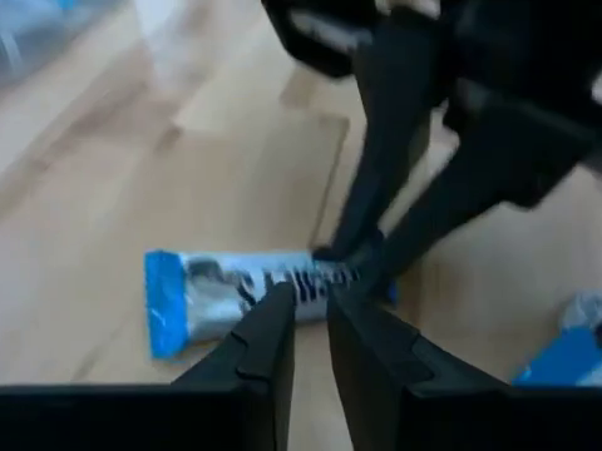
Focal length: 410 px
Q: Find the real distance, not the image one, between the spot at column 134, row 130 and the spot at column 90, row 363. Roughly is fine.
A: The distance is about 5 inches.
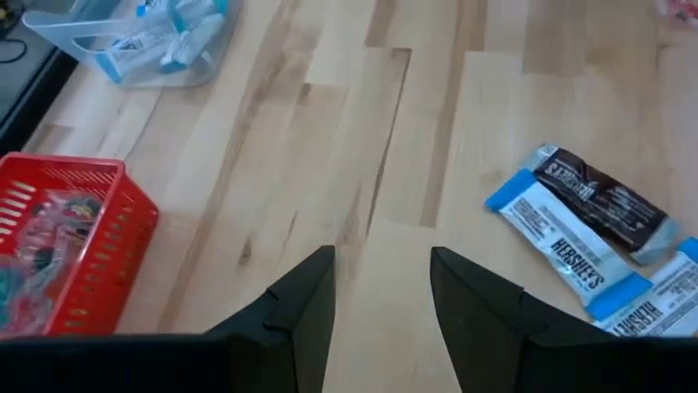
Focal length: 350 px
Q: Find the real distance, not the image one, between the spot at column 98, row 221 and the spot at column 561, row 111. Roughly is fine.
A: The distance is about 13 inches.
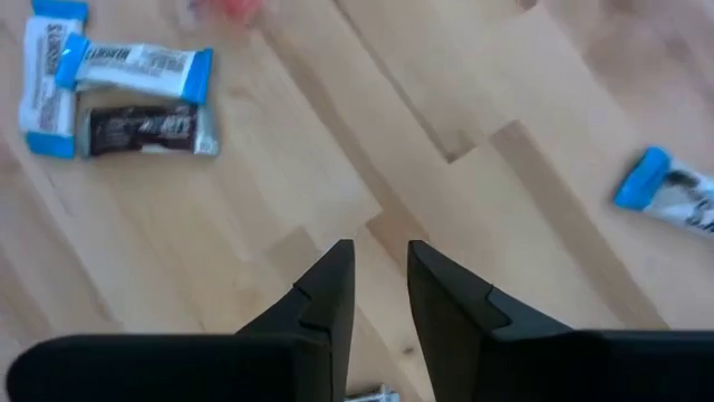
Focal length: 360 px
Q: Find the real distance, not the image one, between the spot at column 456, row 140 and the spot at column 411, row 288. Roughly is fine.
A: The distance is about 5 inches.
